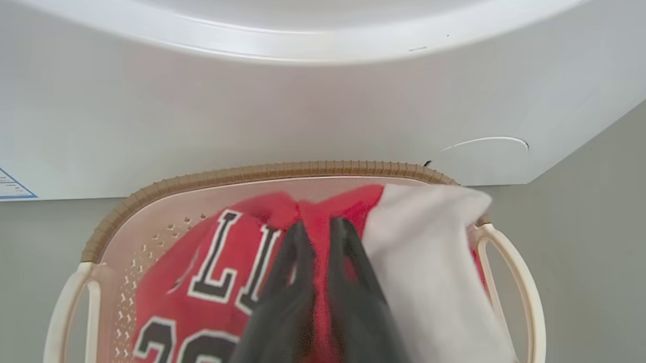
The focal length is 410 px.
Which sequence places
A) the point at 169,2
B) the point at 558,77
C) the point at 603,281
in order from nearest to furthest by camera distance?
1. the point at 169,2
2. the point at 558,77
3. the point at 603,281

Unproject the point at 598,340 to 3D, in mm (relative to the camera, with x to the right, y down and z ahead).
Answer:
(275, 159, 403)

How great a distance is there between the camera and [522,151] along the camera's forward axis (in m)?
0.383

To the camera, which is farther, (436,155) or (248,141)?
(436,155)

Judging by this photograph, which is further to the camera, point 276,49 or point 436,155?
point 436,155

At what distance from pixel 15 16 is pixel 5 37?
0.059 ft

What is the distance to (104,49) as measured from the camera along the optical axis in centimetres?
20.6

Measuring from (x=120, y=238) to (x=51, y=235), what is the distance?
152 millimetres

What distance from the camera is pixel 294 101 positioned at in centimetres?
26.7

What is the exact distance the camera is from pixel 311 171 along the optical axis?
301 mm

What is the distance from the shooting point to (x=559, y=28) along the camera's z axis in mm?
226

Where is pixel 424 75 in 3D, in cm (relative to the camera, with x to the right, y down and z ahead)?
(6.5, -6.8, 25.5)

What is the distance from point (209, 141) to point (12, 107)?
0.120 metres

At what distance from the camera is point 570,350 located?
394 millimetres

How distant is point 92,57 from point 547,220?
1.495 feet

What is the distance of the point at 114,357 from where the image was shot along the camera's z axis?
0.837 ft

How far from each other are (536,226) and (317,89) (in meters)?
0.324

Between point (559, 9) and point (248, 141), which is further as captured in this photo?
point (248, 141)

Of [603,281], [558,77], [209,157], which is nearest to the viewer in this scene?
[558,77]

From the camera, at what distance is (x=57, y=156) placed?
297 millimetres

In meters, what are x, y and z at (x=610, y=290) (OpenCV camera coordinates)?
(0.307, 0.117, 0.428)

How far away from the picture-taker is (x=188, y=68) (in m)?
0.227

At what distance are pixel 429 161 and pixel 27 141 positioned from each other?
0.314 meters
